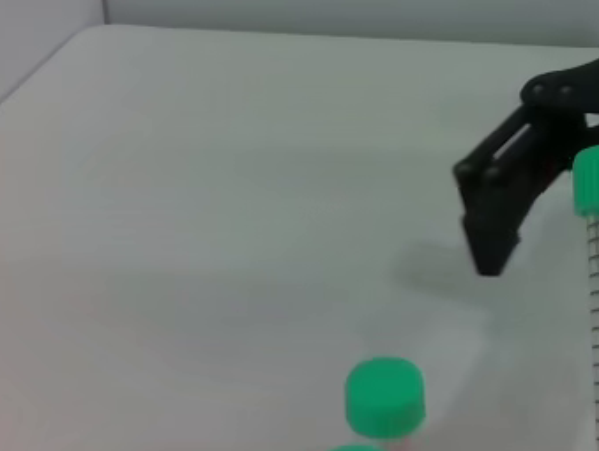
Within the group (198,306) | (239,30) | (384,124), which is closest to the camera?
(198,306)

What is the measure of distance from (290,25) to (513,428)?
469mm

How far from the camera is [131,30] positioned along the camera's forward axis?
0.82 meters

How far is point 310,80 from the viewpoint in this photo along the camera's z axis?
742 mm

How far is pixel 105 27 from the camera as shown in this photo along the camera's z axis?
0.83 m

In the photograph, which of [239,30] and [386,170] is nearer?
[386,170]

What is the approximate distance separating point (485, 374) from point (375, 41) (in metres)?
0.40

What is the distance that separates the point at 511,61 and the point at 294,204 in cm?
25.8

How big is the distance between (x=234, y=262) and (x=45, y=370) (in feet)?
0.36

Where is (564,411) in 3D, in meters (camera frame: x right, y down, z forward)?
(0.110, 0.077, 0.444)

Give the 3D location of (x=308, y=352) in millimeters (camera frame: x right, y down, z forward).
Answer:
(4, 56, 482)

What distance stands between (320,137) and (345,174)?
50 millimetres

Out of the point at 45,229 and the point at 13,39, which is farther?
the point at 13,39

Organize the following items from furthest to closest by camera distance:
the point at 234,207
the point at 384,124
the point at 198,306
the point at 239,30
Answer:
the point at 239,30
the point at 384,124
the point at 234,207
the point at 198,306

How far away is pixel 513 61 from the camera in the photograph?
76.9cm

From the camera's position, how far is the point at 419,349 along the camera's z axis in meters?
0.48

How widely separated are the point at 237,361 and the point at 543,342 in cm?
13.7

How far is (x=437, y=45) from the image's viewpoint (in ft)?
2.62

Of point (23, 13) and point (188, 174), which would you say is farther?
point (23, 13)

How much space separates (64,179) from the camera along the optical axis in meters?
0.62

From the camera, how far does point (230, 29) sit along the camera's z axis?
84.0 cm

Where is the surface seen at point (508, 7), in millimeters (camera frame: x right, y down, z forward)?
(156, -164, 793)

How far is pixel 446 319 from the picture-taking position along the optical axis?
50.1cm
